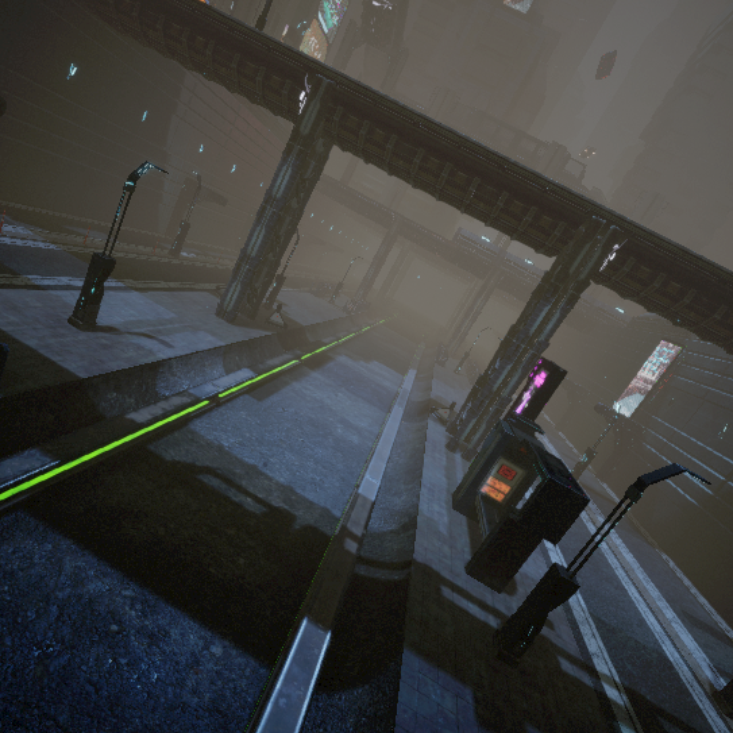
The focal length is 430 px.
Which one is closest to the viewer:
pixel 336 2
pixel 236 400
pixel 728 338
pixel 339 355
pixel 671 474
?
pixel 671 474

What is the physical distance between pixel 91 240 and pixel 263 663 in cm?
2351

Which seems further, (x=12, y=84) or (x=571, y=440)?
(x=571, y=440)

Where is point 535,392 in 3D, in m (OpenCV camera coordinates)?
(6.45, 1.01, 16.75)

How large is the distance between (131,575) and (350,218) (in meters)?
73.4

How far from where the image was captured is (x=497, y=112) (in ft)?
236

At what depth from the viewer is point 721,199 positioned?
6915 centimetres

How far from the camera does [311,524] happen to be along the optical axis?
12387mm

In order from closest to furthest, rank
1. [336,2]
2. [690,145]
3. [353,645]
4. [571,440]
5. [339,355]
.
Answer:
[353,645]
[339,355]
[571,440]
[336,2]
[690,145]

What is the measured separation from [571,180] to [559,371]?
5578cm

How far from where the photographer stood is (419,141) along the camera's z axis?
1871 centimetres

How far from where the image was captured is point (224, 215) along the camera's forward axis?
41.6 m

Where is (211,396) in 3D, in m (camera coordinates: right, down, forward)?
(-5.43, 1.05, 14.88)

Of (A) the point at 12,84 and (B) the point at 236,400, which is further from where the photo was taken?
(A) the point at 12,84

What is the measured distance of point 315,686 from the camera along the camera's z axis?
7229 mm

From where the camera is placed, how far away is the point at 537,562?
589 inches

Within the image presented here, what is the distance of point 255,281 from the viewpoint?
2410cm

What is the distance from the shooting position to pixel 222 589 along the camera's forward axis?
891 centimetres

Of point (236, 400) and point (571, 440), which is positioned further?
point (571, 440)

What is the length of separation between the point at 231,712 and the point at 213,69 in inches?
945

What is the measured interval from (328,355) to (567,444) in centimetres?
2405

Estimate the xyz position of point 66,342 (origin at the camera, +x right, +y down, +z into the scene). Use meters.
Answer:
(-8.88, -0.71, 12.54)

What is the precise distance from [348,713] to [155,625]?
3792 millimetres
